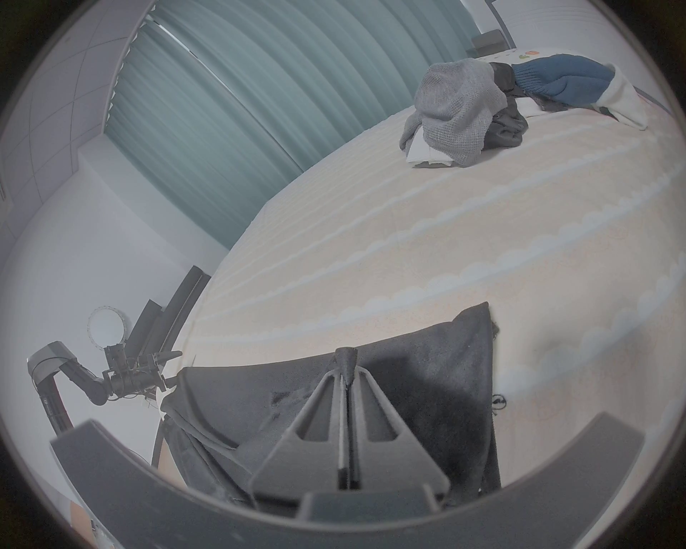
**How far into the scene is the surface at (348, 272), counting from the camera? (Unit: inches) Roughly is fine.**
about 8 in

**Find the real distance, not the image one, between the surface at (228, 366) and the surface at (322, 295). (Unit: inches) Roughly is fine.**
about 8 in

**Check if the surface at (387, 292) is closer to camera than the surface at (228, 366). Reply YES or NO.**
YES

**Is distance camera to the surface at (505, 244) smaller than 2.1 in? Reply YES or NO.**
NO

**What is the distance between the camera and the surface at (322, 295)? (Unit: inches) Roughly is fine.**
about 8 in

